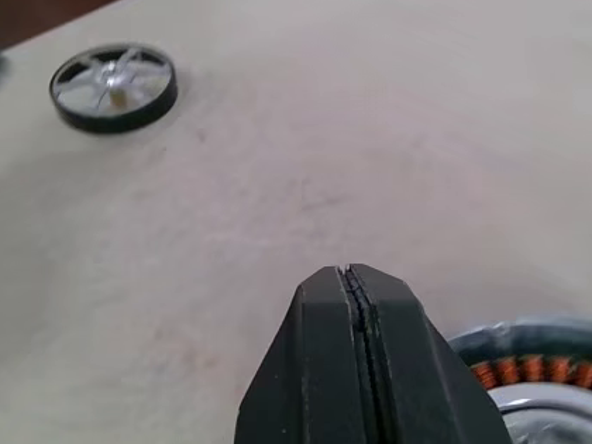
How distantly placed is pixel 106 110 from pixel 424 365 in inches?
13.01

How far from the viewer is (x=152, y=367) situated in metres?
0.216

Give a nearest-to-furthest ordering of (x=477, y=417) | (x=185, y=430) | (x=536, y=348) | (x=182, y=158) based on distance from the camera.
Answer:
(x=477, y=417), (x=536, y=348), (x=185, y=430), (x=182, y=158)

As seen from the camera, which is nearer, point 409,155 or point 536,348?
point 536,348

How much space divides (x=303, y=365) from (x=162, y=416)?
5.85 inches

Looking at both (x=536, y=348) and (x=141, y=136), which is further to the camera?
(x=141, y=136)

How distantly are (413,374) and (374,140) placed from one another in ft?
0.751

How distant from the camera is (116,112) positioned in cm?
35.4

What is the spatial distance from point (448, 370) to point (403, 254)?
153mm

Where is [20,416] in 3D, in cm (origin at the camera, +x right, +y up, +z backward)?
(-10.9, -7.7, -21.8)

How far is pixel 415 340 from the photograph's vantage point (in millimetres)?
70

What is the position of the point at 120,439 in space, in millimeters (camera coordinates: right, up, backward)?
(-62, -77, -195)

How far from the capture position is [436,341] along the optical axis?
0.072 m

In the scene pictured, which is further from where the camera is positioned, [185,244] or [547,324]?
[185,244]

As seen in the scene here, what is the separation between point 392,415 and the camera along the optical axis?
0.196 feet

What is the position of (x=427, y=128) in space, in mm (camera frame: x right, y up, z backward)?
(65, 45, -277)

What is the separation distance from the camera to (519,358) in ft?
0.469

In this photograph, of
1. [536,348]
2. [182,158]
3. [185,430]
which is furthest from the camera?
[182,158]

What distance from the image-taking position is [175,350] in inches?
8.60

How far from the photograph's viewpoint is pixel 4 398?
228 millimetres

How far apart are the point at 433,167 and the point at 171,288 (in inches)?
5.06

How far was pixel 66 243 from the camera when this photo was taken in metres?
0.301

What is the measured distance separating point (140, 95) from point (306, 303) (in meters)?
0.313
